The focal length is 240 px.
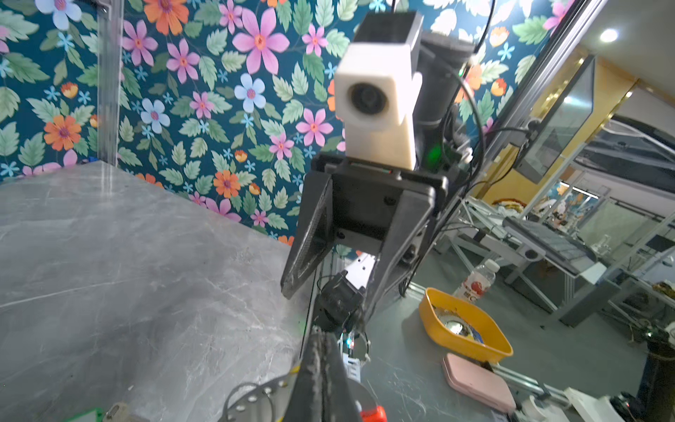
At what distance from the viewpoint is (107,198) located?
588 millimetres

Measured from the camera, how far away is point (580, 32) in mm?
505

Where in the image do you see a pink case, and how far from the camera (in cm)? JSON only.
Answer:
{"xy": [478, 380], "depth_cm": 55.6}

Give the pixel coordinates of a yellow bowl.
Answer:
(464,329)

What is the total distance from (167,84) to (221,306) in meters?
0.588

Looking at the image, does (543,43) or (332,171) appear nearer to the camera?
(332,171)

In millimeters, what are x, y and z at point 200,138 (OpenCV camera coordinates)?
(-369, -210, 709)

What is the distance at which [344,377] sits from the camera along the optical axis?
69 mm

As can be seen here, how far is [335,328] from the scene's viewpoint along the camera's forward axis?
1.548 feet

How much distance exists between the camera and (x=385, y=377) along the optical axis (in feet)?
1.640

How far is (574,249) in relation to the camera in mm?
575

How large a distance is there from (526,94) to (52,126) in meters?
1.149

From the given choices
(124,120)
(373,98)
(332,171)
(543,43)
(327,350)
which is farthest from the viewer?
(124,120)

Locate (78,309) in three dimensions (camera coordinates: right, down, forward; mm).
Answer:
(-390, 144, 375)

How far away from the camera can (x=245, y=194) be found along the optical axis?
768 mm

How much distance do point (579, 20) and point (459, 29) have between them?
9.15 inches

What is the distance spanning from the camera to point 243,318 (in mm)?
482

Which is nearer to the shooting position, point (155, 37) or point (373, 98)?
point (373, 98)

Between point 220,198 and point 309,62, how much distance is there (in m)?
0.472
